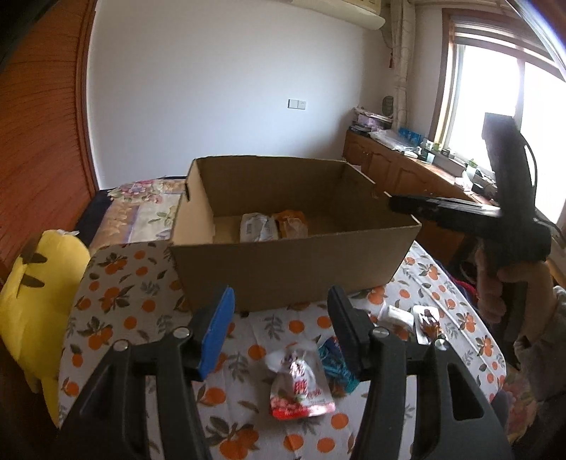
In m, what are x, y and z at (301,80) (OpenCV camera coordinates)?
(0.180, -1.375, 1.592)

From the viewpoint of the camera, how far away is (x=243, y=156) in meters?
0.364

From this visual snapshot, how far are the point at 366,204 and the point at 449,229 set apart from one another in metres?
0.241

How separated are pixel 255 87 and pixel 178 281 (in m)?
1.815

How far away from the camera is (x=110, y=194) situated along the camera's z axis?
2.742 ft

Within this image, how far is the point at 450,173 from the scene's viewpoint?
1.271 metres

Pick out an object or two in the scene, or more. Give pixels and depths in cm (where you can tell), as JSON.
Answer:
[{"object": "blue packet", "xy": [332, 364], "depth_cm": 20.4}, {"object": "red-and-white snack packet", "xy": [300, 389], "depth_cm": 18.0}, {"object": "yellow plush toy", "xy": [39, 300]}, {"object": "open cardboard box", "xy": [283, 269], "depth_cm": 22.1}]

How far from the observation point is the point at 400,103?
1519mm

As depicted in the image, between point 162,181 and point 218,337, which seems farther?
point 162,181

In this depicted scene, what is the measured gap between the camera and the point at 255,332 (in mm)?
241

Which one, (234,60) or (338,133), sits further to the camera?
(338,133)

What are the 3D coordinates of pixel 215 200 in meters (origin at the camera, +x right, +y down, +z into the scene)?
(-0.126, -0.065, 0.398)

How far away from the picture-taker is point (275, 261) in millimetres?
210

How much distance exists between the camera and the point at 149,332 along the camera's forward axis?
21.2 cm

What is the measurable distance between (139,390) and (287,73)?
2.071m

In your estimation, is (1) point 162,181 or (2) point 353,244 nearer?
(2) point 353,244

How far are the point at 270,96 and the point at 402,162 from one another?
48.50 inches

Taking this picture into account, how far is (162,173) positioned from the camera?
1.736 metres
